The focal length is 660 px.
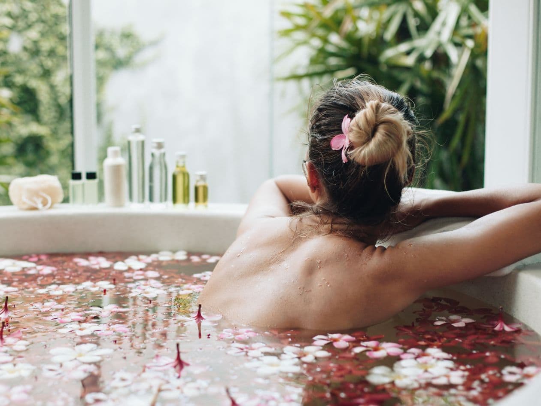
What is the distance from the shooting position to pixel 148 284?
190cm

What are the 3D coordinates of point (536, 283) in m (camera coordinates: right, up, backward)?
(0.56, -0.17, -1.42)

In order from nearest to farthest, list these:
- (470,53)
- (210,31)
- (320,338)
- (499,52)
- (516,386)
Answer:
(516,386) → (320,338) → (499,52) → (470,53) → (210,31)

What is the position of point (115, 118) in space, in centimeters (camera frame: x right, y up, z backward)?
(-119, 64, -502)

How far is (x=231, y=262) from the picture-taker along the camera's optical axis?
1.59 m

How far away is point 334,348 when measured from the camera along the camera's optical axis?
1360 millimetres

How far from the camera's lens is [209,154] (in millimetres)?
4980

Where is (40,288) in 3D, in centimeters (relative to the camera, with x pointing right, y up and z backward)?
(-65, -24, -184)

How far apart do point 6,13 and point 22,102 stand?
0.62 metres

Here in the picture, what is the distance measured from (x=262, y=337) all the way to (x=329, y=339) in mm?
144

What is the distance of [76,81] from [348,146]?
1.81 metres

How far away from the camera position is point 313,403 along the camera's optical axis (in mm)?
1112

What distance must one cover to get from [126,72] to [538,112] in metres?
3.71

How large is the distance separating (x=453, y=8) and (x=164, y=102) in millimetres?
2299

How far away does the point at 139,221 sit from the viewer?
233cm

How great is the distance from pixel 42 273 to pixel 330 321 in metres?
1.01

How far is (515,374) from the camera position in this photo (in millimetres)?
1224

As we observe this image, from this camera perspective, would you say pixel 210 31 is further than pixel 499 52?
Yes

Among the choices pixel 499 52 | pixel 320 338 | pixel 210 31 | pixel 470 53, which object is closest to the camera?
pixel 320 338

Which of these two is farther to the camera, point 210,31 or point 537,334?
point 210,31

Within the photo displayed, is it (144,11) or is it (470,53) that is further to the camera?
(144,11)

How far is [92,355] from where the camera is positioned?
1.34 metres

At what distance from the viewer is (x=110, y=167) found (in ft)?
7.71
